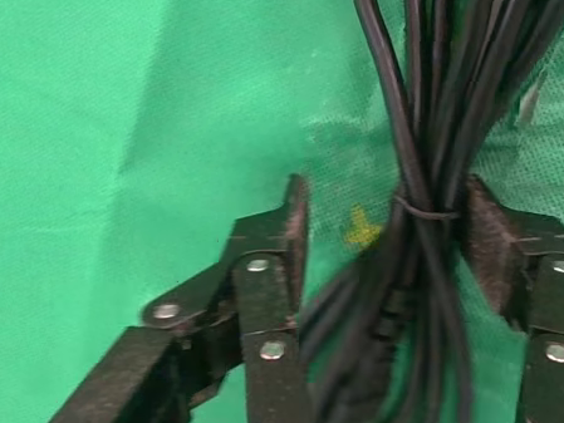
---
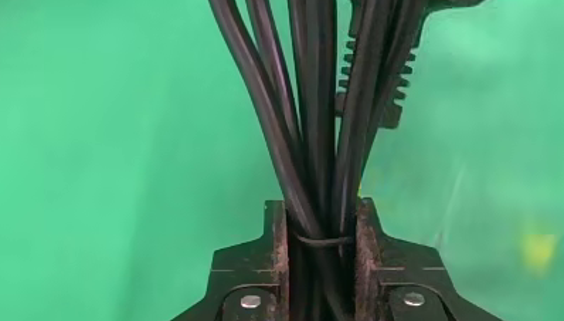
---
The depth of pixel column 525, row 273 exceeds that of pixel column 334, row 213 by 2.8 inches.
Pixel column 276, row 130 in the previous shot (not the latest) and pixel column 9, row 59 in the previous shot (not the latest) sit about 4.3 inches from each other.
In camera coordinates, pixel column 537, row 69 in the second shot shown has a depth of 8.8 inches.
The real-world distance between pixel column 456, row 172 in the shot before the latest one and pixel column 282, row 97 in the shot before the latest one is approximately 2.7 inches.
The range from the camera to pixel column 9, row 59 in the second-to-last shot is 8.7 inches.
